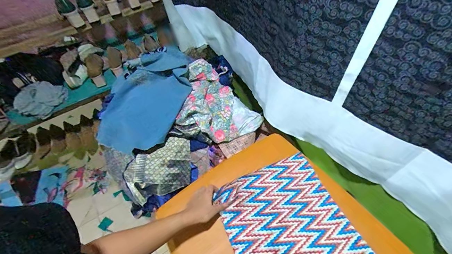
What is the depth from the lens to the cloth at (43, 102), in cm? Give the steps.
Edges: (14, 98), (67, 97)
True span parallel to the image plane: about 24.3 cm
Span in the image = sqrt((67 - 14)^2 + (98 - 97)^2) = 53 px
Focal length: about 220 px
Depth = focal length * true span / span in the image = 220 * 24.3 / 53 = 100.9 cm
